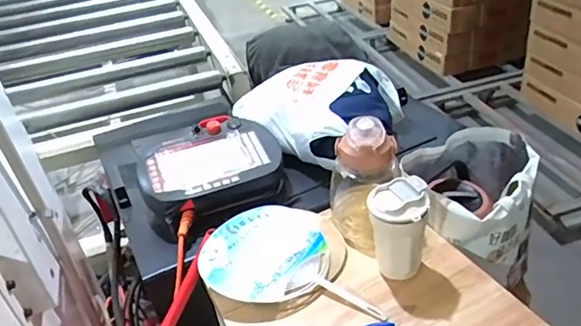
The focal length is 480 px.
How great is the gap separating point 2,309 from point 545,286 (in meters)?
1.495

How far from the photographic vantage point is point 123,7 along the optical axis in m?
2.050

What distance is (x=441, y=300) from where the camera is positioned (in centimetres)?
74.1

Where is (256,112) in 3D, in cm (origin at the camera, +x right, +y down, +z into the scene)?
(-7.7, -11.6, 110.6)

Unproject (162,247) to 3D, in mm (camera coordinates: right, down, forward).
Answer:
(-248, 165, 940)

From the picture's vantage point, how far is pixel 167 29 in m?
1.817

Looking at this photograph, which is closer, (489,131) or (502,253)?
(502,253)

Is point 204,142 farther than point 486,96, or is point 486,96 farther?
point 486,96

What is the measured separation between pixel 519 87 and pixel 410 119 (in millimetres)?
1269

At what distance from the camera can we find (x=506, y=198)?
0.841 meters

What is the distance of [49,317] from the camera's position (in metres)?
0.887

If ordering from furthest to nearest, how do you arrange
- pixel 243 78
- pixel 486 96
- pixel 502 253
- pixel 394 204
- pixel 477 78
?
pixel 477 78 > pixel 486 96 > pixel 243 78 > pixel 502 253 > pixel 394 204

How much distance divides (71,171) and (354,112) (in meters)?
1.584

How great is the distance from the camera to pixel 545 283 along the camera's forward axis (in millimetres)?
1531

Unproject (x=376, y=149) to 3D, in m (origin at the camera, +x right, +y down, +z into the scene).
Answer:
(0.140, -0.022, 0.788)

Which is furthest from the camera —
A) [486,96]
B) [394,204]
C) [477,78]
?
[477,78]

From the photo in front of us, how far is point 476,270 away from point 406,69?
216.2cm

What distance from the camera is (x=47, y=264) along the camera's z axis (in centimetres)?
84.6

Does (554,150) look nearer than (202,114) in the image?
No

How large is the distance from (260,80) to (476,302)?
78.8 centimetres

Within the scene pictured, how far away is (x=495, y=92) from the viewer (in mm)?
2312

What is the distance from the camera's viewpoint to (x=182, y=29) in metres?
1.786

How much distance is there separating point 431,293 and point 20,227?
653 mm
